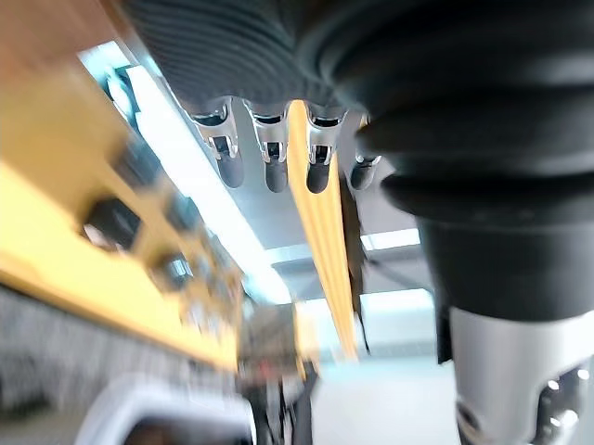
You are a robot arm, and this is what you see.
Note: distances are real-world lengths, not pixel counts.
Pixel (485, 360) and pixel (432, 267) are 2.4 centimetres apart.
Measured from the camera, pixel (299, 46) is 6.6 centimetres away.
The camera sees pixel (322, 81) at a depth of 7.7 centimetres.
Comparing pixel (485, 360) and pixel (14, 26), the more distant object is pixel (14, 26).
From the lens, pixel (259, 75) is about 8.3 centimetres away.
